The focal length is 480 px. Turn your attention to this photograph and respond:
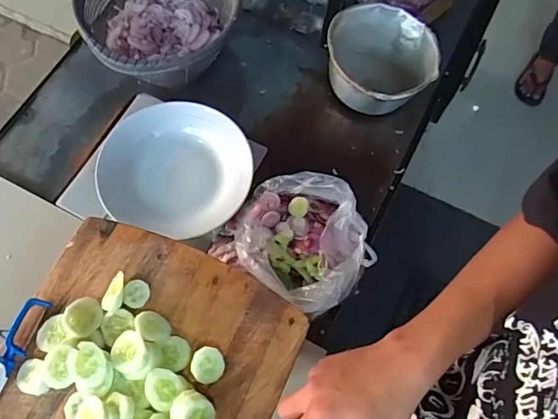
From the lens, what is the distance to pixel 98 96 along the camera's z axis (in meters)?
0.779

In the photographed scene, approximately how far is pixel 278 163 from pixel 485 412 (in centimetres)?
46.6

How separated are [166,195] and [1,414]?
1.161 feet

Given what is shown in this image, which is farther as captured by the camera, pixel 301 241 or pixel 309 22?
pixel 309 22

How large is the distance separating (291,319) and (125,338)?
171 mm

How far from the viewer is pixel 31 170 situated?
2.388 ft

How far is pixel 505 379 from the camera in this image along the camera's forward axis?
0.370 m

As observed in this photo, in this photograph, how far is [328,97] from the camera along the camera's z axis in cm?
80.4

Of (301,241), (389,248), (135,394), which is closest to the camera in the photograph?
(135,394)

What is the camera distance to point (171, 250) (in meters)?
0.523

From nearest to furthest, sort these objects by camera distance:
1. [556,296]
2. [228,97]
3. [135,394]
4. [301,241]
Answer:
[556,296] → [135,394] → [301,241] → [228,97]

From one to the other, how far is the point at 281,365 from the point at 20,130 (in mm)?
578

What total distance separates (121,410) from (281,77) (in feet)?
1.935

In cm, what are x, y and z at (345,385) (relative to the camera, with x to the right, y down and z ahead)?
(5.3, 14.2, 38.0)

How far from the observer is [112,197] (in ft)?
2.219

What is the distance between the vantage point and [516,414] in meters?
0.347

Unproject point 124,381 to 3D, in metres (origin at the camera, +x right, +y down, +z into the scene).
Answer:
(-0.153, 0.170, 0.455)

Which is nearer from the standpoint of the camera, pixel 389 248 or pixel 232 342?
pixel 232 342

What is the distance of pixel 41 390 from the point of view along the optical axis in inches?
17.75

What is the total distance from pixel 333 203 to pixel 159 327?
12.34 inches

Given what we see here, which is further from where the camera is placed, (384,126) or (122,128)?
(384,126)

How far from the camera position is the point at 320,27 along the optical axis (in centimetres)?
83.6

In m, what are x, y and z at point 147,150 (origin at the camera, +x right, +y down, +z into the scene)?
(-0.201, -0.089, 0.719)
